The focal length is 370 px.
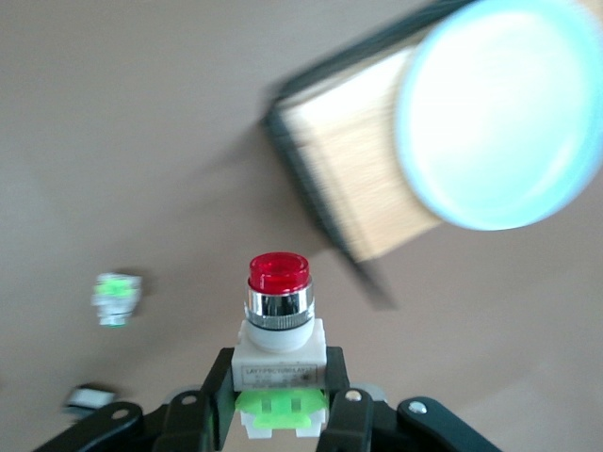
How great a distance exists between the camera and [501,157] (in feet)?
1.027

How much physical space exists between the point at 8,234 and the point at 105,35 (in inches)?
10.00

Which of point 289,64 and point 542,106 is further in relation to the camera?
point 289,64

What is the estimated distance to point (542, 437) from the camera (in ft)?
2.051

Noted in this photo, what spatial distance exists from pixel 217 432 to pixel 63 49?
439 millimetres

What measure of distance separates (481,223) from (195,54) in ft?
1.151

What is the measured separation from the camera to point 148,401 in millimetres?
500

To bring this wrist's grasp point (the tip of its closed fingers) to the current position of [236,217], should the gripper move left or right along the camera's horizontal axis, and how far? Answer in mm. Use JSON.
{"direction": "left", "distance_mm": 74}

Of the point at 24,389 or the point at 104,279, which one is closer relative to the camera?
the point at 104,279

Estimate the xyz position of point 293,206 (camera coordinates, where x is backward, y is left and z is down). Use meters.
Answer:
(-0.467, 0.014, -0.030)

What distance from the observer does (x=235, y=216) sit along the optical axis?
0.459 m

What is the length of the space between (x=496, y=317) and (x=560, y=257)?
0.131 m

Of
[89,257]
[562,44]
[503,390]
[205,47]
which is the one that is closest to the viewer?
[562,44]

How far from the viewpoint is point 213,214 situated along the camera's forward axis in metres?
0.454

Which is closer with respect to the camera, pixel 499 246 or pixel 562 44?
pixel 562 44

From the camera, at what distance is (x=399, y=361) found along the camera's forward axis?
21.45 inches

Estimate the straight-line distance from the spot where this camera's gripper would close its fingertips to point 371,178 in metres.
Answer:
0.184

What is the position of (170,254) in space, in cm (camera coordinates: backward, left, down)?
(-45.8, 16.9, 3.1)

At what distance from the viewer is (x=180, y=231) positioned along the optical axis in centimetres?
45.3

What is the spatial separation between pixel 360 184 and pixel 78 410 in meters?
0.448

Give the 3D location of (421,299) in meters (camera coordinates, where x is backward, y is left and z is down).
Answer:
(-0.526, -0.169, 0.101)

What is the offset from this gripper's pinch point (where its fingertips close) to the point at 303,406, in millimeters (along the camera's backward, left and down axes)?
(13, -10, 11)

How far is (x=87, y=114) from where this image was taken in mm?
408

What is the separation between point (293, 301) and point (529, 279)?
53.1 centimetres

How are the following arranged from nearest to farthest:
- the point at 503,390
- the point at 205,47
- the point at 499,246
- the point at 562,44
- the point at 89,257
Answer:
the point at 562,44
the point at 205,47
the point at 89,257
the point at 499,246
the point at 503,390

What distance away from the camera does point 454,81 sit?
289mm

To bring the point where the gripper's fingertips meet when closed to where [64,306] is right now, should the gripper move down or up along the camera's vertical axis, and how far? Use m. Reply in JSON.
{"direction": "down", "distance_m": 0.033}
